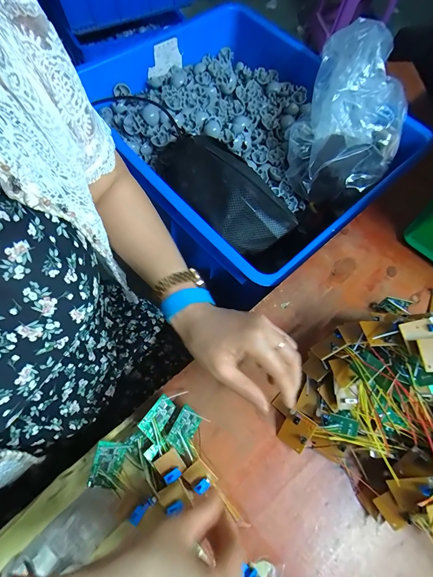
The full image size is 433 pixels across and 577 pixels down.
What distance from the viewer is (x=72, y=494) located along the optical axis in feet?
0.962

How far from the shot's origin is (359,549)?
29.1cm

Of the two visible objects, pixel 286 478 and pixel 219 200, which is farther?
pixel 219 200

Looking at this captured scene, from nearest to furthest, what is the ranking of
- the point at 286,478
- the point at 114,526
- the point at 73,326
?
the point at 73,326 → the point at 114,526 → the point at 286,478

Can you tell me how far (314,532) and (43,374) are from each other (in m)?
0.315

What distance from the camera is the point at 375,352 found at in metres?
0.290

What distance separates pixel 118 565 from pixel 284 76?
0.986m

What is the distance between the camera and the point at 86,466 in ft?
0.998

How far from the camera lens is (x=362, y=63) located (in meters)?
0.540

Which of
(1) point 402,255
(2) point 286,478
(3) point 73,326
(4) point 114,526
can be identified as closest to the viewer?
(3) point 73,326

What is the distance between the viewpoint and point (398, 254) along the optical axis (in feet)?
1.480

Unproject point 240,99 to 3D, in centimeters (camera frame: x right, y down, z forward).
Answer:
(5.9, -46.0, 70.0)

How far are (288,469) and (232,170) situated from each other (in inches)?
17.05

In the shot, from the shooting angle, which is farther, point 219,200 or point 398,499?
point 219,200

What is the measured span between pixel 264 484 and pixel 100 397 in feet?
0.745

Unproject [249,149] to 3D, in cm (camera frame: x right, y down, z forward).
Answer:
(7.4, -30.6, 63.4)

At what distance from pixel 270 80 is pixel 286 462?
2.824ft

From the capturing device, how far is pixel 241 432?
0.332 metres

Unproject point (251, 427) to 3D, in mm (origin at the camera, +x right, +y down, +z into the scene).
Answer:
(42, 164, 333)

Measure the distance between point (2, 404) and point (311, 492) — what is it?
31.5 centimetres

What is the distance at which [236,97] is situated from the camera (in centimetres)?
70.1

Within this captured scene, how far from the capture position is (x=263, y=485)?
1.009 feet
